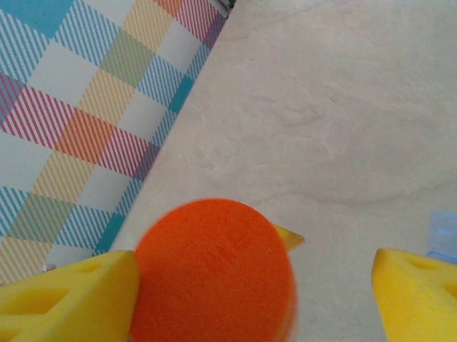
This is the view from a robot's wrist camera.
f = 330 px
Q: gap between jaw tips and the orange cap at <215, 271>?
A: Estimated at 1.1 centimeters.
